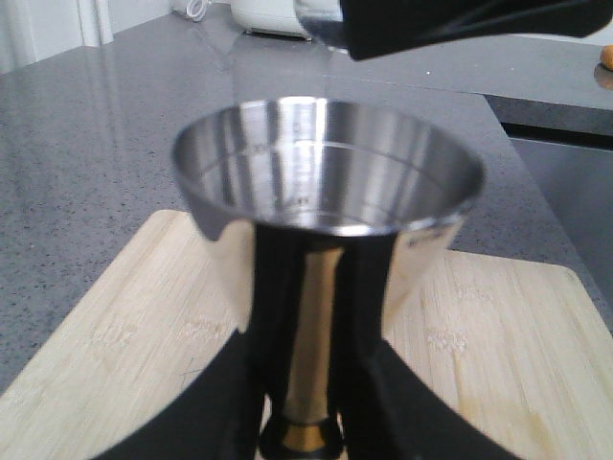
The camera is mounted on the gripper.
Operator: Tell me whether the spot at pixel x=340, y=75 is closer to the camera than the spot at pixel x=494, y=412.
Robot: no
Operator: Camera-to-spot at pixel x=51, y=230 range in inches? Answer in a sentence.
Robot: From the viewpoint of this photo, the spot at pixel x=51, y=230 is 12.7 inches away.
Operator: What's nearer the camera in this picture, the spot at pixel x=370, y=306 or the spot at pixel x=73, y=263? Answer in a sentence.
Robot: Comparing the spot at pixel x=370, y=306 with the spot at pixel x=73, y=263, the nearer to the camera is the spot at pixel x=370, y=306.
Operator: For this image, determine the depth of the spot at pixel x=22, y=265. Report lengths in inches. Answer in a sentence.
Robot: The camera sees the spot at pixel x=22, y=265 at a depth of 11.4 inches.
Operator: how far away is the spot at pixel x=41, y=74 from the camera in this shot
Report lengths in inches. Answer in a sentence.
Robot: In camera coordinates, the spot at pixel x=41, y=74 has a depth of 23.9 inches.
